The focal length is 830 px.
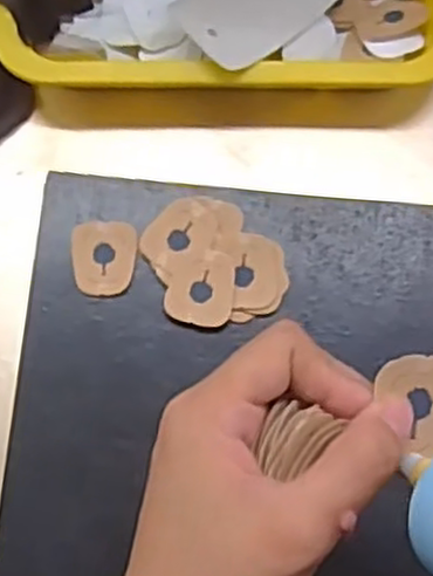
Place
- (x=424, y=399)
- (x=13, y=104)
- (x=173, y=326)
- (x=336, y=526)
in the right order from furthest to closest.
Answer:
(x=13, y=104)
(x=173, y=326)
(x=424, y=399)
(x=336, y=526)

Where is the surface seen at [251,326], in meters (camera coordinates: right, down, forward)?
(0.018, 0.020, 0.424)

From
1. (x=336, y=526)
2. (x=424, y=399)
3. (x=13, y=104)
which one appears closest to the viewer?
(x=336, y=526)

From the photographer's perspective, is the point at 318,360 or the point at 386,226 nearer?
the point at 318,360

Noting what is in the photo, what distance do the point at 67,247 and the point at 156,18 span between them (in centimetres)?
13.6

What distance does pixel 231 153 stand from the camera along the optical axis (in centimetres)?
45.4

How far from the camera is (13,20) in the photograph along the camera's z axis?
44.0 centimetres

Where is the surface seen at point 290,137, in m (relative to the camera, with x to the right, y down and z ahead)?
(0.041, -0.084, 0.459)

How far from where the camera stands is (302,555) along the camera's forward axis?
23.7 cm

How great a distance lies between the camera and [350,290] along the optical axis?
43.0 cm

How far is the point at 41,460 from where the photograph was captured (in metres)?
0.414

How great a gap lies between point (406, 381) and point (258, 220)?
18.9cm

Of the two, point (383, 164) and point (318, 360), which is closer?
point (318, 360)

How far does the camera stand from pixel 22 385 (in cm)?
41.9

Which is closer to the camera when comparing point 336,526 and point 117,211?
point 336,526

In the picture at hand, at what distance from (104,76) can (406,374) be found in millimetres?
262

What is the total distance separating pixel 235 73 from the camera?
0.438 m

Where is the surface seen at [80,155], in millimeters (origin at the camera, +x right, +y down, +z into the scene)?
(-76, -74, 461)

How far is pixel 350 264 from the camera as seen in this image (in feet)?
1.421

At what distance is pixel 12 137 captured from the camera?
0.468 meters

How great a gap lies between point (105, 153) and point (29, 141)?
0.150 ft

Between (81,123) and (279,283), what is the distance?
5.95 inches

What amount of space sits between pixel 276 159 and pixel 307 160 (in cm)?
1.7
